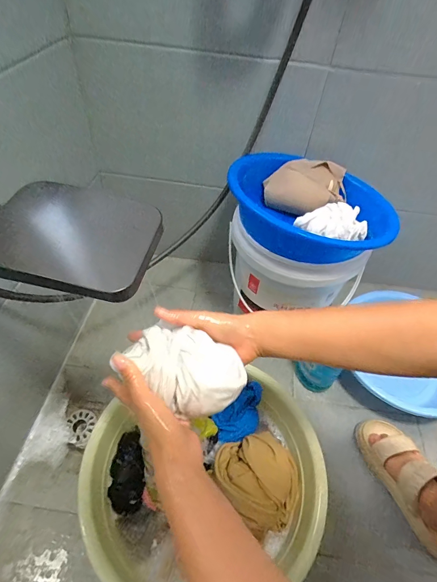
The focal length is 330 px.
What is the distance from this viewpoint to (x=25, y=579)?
1.783 ft

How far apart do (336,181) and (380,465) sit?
23.98 inches

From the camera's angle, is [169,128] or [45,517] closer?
[45,517]

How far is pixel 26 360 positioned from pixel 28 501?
0.866ft

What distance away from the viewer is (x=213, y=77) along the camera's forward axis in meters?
0.658

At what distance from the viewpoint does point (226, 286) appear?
3.325 feet

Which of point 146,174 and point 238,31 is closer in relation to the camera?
point 238,31

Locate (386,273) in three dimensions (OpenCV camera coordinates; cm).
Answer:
(51.8, -5.2, 101.0)

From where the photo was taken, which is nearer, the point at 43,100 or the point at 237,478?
the point at 237,478

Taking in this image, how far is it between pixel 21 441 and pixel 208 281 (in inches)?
23.74

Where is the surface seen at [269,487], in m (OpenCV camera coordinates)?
(0.084, 0.322, 0.534)

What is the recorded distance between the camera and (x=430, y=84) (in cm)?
62.3

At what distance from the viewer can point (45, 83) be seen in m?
0.684

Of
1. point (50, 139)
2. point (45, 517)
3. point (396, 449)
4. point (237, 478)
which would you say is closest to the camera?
point (237, 478)

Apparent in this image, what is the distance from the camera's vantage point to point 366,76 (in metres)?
0.634

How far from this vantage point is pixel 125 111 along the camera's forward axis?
73.8 centimetres

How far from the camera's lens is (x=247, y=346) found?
39.7cm

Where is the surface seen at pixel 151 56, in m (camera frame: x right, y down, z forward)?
(-0.132, -0.458, 0.641)

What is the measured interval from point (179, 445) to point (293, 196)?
59.1 centimetres

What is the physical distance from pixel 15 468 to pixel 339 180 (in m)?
0.902

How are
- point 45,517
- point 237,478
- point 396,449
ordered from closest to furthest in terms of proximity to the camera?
point 237,478 → point 45,517 → point 396,449

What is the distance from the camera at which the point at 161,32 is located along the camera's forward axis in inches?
23.68

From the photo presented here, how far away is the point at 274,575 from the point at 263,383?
0.408 m
